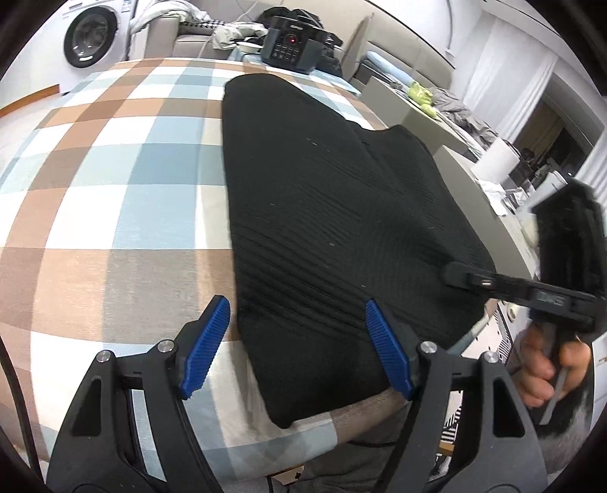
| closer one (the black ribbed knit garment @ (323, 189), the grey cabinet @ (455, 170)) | The black ribbed knit garment |
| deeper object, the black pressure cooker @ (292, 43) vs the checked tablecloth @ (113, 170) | The black pressure cooker |
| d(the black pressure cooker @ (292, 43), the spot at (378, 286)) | 114.0 centimeters |
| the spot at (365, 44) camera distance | 200.3 centimeters |
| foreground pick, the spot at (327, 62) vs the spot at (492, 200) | The spot at (492, 200) |
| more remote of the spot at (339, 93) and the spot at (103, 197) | The spot at (339, 93) |
